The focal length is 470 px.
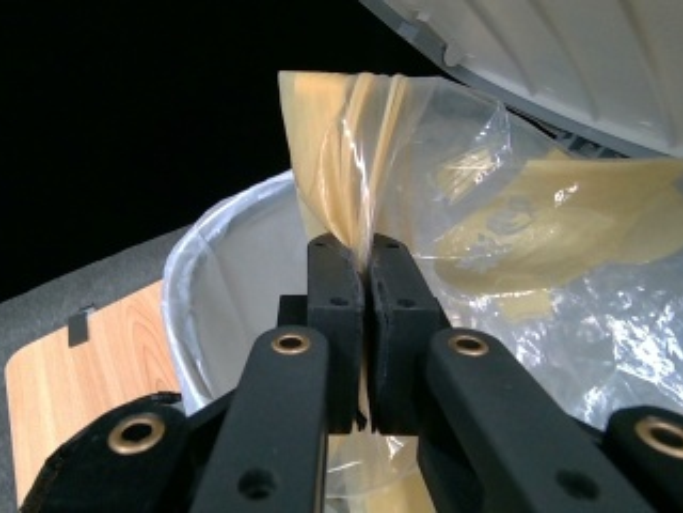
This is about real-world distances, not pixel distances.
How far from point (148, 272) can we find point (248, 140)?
529 mm

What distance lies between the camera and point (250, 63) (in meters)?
1.149

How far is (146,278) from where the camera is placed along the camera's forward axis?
1.403 metres

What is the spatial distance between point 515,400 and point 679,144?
0.553ft

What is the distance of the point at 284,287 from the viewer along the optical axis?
0.278 m

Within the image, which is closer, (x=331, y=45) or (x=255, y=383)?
(x=255, y=383)

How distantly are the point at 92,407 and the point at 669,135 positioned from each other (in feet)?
1.564

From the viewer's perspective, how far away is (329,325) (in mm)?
81

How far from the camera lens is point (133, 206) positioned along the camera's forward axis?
4.181 ft

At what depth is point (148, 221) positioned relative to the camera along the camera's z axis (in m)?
1.325

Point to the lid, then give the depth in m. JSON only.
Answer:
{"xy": [609, 65], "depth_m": 0.165}

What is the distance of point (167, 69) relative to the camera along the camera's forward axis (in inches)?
42.08

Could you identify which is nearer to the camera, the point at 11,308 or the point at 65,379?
the point at 65,379

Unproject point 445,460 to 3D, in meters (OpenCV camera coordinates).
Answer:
(0.016, 0.031, 0.072)

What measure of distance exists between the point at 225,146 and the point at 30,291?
2.658 feet

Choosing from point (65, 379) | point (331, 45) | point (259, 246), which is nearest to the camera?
point (259, 246)

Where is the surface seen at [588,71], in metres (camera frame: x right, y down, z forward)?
(0.092, -0.069, 0.178)

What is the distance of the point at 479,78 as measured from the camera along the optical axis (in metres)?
0.245
